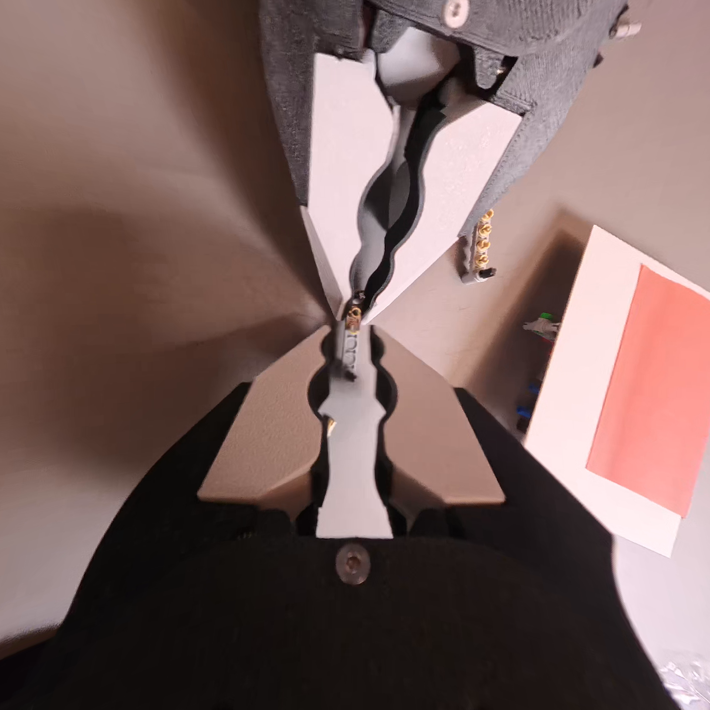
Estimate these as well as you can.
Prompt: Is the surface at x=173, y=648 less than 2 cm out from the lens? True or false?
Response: false

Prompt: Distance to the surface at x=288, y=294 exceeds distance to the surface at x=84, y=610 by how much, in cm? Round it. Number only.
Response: 11

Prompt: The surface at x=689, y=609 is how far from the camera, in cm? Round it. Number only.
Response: 24

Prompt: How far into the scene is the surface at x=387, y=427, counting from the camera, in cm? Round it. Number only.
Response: 8

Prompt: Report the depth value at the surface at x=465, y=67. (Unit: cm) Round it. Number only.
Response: 9

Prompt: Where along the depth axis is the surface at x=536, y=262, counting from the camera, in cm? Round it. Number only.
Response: 18

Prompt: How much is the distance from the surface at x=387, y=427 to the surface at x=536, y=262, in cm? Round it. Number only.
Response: 17

